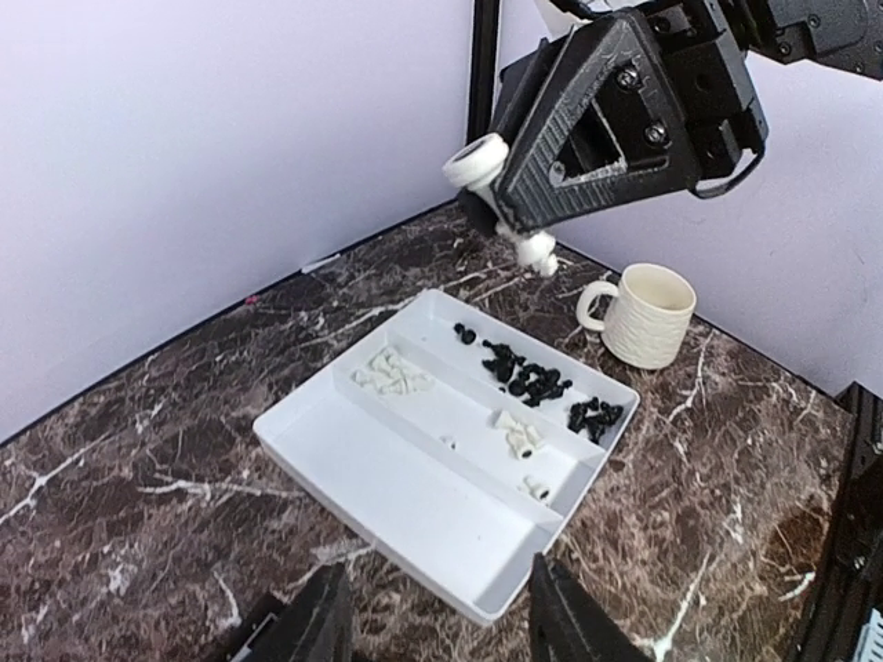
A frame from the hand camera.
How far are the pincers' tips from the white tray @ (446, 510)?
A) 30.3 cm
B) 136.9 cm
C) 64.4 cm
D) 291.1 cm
A
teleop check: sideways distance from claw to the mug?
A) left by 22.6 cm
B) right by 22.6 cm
B
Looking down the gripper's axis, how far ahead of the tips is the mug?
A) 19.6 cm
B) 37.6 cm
B
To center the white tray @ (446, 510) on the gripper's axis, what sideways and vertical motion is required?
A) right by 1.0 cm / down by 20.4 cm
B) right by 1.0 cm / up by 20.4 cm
A
